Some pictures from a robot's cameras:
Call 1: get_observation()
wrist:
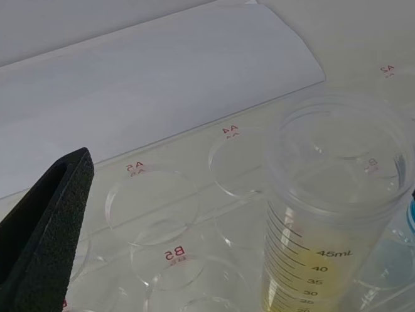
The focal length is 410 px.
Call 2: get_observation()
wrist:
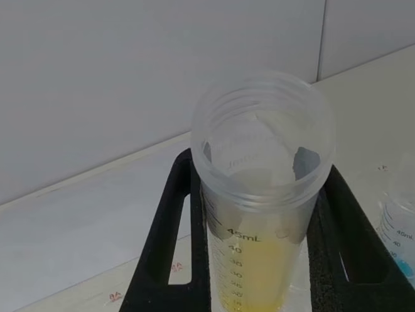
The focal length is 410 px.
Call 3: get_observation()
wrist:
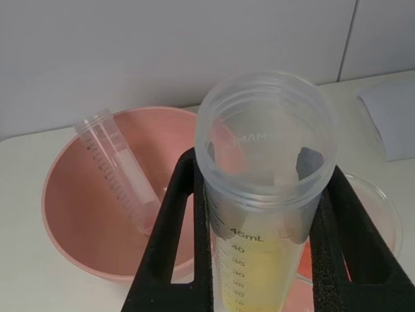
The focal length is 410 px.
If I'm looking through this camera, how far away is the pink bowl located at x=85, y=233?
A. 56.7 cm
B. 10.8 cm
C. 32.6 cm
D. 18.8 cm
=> C.
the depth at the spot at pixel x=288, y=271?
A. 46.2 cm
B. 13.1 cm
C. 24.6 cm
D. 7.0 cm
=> B.
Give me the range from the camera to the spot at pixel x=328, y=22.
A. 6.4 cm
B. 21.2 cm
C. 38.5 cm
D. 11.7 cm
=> C.
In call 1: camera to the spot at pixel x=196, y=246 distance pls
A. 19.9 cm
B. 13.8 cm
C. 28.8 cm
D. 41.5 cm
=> A.
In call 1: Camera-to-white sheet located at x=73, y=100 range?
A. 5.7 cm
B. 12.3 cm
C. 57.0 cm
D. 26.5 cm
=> D.
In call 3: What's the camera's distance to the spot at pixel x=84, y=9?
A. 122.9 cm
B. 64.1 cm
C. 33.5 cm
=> C.
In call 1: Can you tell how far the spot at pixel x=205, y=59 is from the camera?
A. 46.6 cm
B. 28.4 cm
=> B.
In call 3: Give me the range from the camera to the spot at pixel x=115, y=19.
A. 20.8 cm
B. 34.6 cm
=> B.
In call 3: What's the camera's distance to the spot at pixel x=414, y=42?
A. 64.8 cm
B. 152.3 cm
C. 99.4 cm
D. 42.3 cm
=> D.
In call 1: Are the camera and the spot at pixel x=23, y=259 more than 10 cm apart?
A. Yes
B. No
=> B.
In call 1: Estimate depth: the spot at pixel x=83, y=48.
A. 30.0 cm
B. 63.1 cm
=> A.
